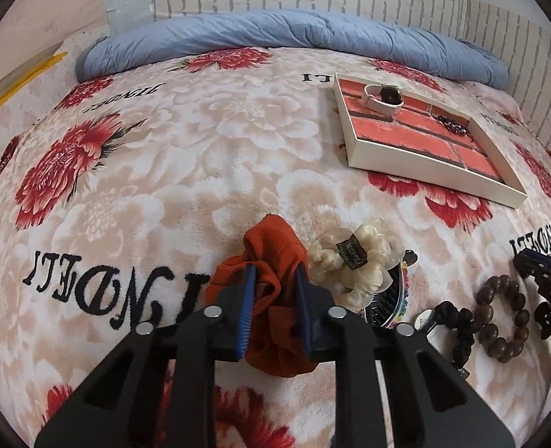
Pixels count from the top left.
**Calculate the distance from the orange scrunchie seen at (274, 259) to the bed seen at (164, 146). (in millimeters) Write numbers in words.**
Two hundred eleven millimetres

**Please tell me whether the bed seen at (164, 146) or the spot at pixel (144, 178) is farther from the camera.**
The bed seen at (164, 146)

**the depth at the orange scrunchie seen at (274, 259)? (in millimeters) Write numbers in words.**
One hundred twenty millimetres

**So which is further, the spot at pixel (419, 87) or the cream scrunchie seen at (351, 263)?**
The spot at pixel (419, 87)

**depth of the spot at pixel (314, 106)
(in millimeters) Write numbers in words.**
Three hundred six millimetres

**Tell which is farther away: the spot at pixel (386, 38) or the spot at pixel (120, 317).**
The spot at pixel (386, 38)

**What's the z-distance of the spot at pixel (169, 350) from the camera? (in millimeters) Write numbers in words.**
Sixty-four millimetres

**How far into the scene is the spot at pixel (107, 207), counting from the camera? (in millimeters) Write numbers in words.**
One hundred eighty-four millimetres

